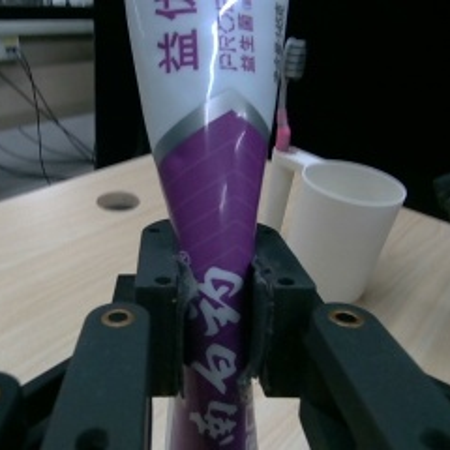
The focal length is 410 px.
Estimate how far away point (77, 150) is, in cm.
217.8
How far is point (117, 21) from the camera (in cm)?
125.5
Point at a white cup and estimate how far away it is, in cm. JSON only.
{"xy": [325, 227], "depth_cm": 29.2}
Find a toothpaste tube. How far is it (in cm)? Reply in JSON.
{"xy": [205, 44], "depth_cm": 7.1}
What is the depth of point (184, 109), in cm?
7.3
